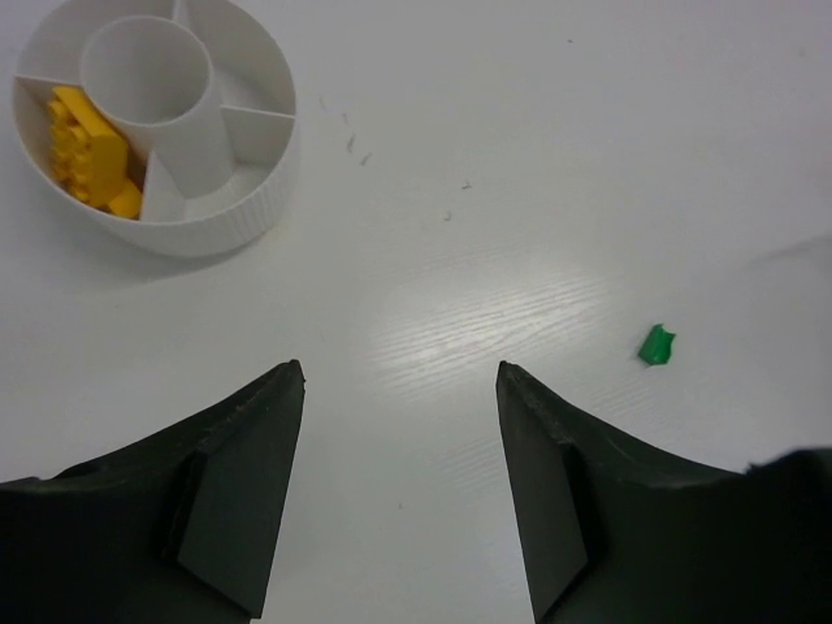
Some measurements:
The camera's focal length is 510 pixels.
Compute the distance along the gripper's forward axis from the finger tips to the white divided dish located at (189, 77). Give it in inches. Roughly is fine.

The white divided dish located at (189, 77): 8 in.

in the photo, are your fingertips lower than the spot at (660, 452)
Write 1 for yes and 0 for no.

0.

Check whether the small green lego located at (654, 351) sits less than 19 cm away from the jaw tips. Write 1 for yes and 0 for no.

0

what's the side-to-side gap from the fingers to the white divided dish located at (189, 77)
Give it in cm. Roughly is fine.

Probably 13 cm left.

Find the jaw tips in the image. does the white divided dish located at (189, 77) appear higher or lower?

In the image, the white divided dish located at (189, 77) appears higher than the jaw tips.

